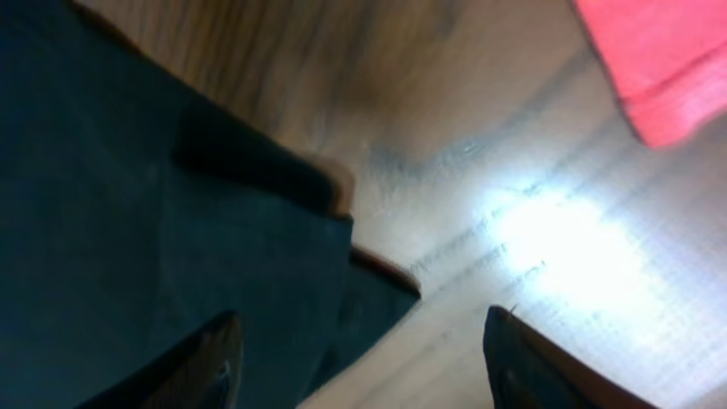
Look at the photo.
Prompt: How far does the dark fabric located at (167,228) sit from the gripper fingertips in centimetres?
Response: about 10.4 centimeters

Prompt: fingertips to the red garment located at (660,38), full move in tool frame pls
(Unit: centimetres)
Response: 8.9 centimeters right, then 7.1 centimeters up, then 4.7 centimeters forward

